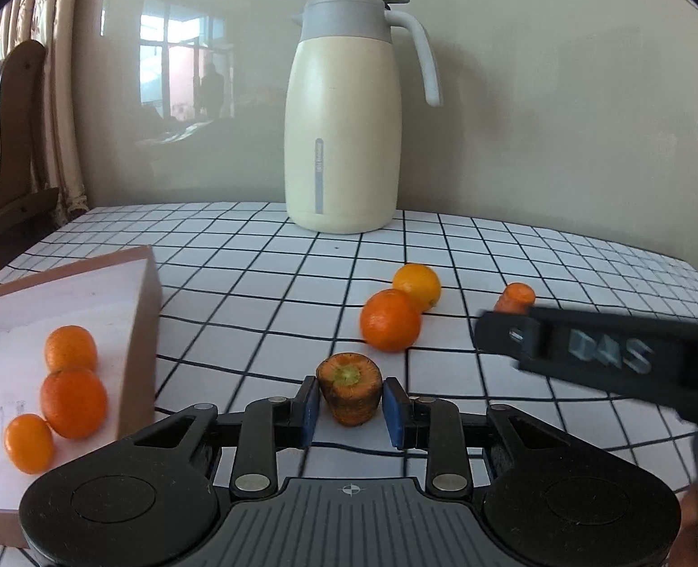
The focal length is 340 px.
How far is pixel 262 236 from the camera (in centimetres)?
36.1

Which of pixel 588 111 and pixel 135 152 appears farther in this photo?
pixel 135 152

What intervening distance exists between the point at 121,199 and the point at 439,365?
2.100 ft

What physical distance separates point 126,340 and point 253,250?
162 mm

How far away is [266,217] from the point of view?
0.411m

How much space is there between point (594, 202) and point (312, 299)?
474 mm

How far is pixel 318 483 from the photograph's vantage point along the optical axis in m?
0.058

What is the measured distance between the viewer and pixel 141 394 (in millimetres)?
136

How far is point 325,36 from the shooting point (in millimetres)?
270

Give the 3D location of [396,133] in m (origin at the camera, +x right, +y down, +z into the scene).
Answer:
(0.052, -0.167, 0.344)

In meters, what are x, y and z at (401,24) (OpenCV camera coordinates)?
(0.053, -0.271, 0.270)

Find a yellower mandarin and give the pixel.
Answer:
[417,287]

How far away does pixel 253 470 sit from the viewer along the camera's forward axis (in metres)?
0.062

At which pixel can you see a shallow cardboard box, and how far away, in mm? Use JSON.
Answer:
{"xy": [140, 336], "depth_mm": 162}

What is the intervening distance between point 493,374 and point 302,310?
141 millimetres

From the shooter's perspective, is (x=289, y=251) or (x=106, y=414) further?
(x=289, y=251)

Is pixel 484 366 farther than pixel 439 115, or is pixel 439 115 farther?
pixel 439 115

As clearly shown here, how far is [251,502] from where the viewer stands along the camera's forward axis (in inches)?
2.02

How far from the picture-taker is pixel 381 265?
1.010 feet

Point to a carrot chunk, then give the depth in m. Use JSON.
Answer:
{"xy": [514, 298], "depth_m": 0.226}

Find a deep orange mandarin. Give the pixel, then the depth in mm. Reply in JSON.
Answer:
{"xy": [390, 320], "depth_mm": 194}

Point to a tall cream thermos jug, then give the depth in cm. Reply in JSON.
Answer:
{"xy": [345, 129], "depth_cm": 30.9}
